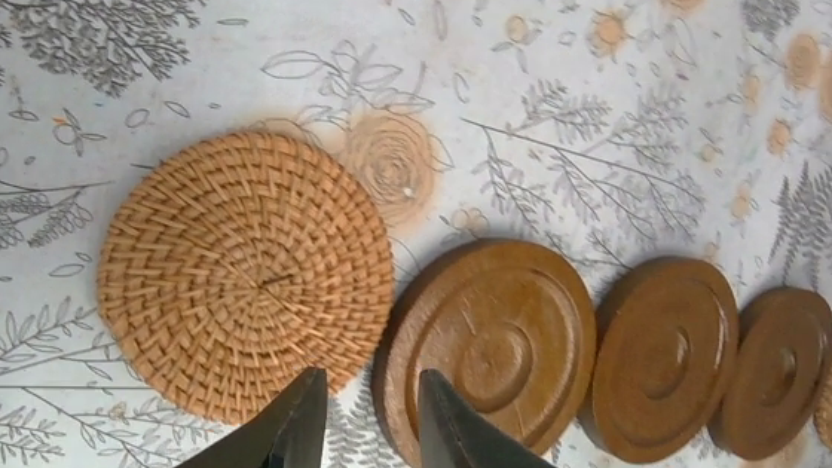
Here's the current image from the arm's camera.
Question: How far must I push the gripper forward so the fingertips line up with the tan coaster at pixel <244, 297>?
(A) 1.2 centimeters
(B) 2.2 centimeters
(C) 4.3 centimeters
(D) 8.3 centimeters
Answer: (C) 4.3 centimeters

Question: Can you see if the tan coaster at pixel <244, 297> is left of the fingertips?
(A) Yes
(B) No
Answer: (A) Yes

